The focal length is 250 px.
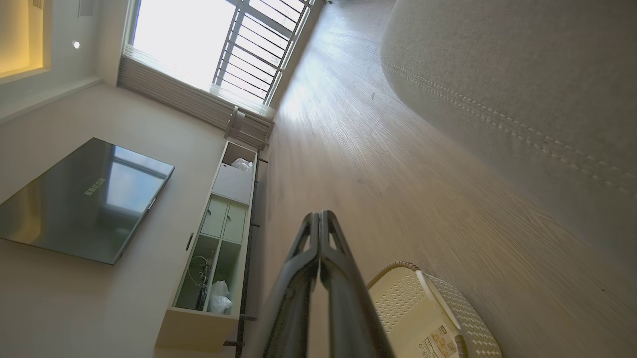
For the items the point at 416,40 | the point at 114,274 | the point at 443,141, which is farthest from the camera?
the point at 114,274

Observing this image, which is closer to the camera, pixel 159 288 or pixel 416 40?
pixel 416 40

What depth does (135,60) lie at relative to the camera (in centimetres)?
270.9

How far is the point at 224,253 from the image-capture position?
159.8 centimetres

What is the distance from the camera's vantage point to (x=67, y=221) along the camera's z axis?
1.445 meters

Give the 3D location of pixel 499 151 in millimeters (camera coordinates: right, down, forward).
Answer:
(152, -22, 202)

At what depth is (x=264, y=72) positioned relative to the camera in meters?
3.203

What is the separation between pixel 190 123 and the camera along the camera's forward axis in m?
3.053

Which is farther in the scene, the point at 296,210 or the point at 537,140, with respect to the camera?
the point at 296,210

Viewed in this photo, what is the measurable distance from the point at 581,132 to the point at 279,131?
104.24 inches

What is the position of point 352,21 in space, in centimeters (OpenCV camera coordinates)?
(24.3, -110.1, 170.0)

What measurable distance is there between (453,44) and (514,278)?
0.411 meters

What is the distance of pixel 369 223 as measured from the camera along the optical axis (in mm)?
818

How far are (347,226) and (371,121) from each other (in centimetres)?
44.6

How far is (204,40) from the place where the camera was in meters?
2.923

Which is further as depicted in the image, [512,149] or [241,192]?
[241,192]

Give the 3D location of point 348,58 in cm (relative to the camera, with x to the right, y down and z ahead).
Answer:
(19.4, -74.2, 152.0)

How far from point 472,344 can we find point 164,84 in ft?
11.513

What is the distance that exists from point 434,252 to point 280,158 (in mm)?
1836

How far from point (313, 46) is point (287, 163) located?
4.692 feet

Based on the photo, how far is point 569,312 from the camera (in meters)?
0.334

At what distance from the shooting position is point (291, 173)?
70.44 inches

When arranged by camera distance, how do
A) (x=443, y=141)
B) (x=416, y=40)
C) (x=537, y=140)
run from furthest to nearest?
(x=443, y=141)
(x=416, y=40)
(x=537, y=140)
